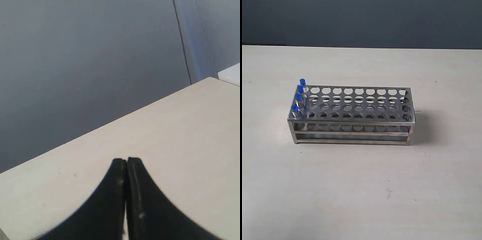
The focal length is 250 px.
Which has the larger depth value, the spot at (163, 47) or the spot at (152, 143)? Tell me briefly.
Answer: The spot at (163, 47) is the more distant one.
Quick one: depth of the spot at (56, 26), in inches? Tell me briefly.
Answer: 31.1 in, roughly.
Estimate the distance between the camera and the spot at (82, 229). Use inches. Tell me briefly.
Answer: 2.5 in.
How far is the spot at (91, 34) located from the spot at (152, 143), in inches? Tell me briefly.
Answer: Around 18.9 in, point to point.
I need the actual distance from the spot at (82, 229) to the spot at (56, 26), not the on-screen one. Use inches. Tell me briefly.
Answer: My estimate is 32.2 in.
